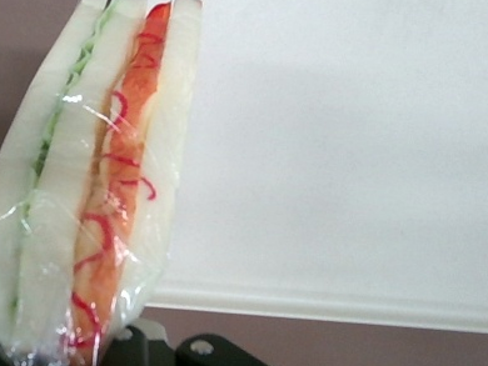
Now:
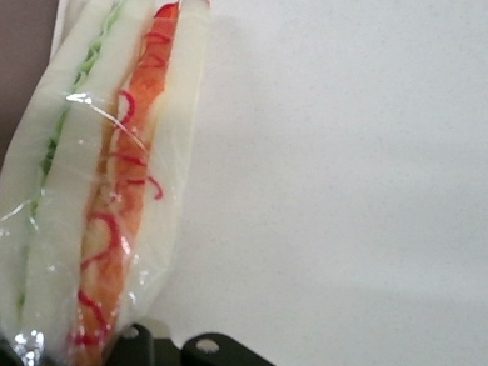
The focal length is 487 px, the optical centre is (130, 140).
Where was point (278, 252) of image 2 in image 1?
[253, 142]
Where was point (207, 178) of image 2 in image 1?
[208, 100]
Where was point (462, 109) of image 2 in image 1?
[354, 47]
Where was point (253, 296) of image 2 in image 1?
[240, 170]
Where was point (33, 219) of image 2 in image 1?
moved
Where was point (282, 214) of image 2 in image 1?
[254, 118]
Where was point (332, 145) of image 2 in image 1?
[281, 74]
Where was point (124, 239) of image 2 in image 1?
moved
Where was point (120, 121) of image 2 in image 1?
moved
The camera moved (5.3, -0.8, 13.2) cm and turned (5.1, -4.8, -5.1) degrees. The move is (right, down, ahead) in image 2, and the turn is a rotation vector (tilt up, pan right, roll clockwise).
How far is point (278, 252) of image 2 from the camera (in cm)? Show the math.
In image 1: (253, 142)
Lens distortion: small
Corrected for the turn = (253, 142) rotated by (-5.1, 4.8, 5.1) degrees = (296, 199)
Disparity in y = 199 - 252 = -53 px
Pixels from centre = 199 - 140 = 59 px
Depth = (focal length × move down - pixels from centre × move ahead) / disparity = (487 × (-0.8) - 59 × 13.2) / (-53) = (-389.6 - 778.8) / (-53) = -1168.4 / (-53) = 22.0 cm
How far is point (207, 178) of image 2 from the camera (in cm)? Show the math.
In image 1: (208, 100)
Lens distortion: small
Corrected for the turn = (208, 100) rotated by (-5.1, 4.8, 5.1) degrees = (252, 152)
Disparity in x = 252 - 207 = 45 px
Pixels from centre = 252 - 130 = 122 px
Depth = (focal length × move right - pixels from centre × move ahead) / disparity = (487 × 5.3 - 122 × 13.2) / 45 = (2581.1 - 1610.4) / 45 = 970.7 / 45 = 21.6 cm
